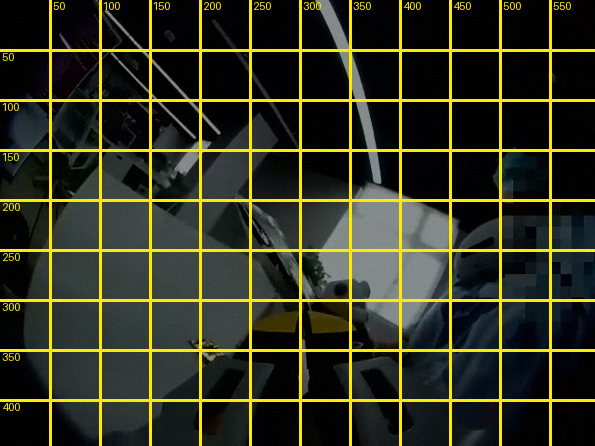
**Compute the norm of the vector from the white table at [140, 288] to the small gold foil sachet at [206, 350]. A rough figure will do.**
0.2 m

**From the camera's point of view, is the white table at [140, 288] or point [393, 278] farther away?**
point [393, 278]

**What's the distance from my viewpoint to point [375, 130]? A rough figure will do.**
2.1 m

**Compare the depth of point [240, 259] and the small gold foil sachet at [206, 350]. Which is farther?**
point [240, 259]

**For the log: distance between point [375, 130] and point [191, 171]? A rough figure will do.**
2.9 m

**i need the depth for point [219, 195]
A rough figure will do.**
3.0 m

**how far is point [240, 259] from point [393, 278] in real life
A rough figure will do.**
2.0 m

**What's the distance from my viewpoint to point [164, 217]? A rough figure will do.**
0.9 m

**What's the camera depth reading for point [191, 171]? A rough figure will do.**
2.9 m

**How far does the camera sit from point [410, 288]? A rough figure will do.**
2.2 m

